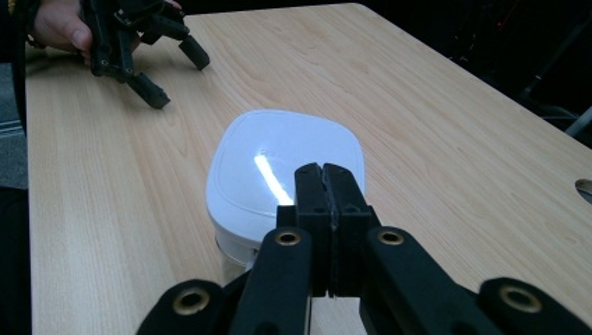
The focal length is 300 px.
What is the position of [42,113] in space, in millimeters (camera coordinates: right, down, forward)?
(-257, -56, 306)

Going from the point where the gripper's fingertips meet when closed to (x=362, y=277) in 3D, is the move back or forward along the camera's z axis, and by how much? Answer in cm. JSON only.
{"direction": "back", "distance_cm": 3.3}

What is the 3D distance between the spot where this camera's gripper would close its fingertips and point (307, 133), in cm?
6.1

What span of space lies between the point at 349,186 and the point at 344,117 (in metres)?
0.287

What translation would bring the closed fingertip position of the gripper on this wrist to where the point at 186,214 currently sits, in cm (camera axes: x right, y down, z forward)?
(-9.9, 3.0, 13.9)

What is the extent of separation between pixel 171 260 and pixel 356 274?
18.4cm

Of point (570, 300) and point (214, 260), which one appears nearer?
point (214, 260)

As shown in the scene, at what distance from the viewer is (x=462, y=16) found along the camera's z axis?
5.201 ft

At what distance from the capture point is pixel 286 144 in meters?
0.160

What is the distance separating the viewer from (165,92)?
0.358 metres

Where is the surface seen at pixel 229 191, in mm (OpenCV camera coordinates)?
(-30, 11, 140)

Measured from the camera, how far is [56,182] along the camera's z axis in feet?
0.835

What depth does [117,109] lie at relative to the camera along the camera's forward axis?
1.066 feet

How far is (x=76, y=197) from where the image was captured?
24.8cm

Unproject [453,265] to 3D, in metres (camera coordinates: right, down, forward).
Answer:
(0.134, 0.083, 0.255)

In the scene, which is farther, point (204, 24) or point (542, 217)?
point (204, 24)

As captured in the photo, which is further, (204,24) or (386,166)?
(204,24)

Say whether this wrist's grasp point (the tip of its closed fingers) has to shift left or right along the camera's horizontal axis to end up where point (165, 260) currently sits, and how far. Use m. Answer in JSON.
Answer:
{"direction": "left", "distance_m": 0.105}

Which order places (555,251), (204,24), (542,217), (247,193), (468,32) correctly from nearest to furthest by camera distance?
(247,193) → (555,251) → (542,217) → (204,24) → (468,32)

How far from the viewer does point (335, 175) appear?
10.5 centimetres

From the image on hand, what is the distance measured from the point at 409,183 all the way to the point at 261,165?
0.708 ft

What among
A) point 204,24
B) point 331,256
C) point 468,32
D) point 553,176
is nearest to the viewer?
point 331,256

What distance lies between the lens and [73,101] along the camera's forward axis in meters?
0.324

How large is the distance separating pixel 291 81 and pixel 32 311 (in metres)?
0.340

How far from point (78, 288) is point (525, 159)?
0.470 m

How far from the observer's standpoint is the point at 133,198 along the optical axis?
0.254 m

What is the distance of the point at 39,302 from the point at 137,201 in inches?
3.50
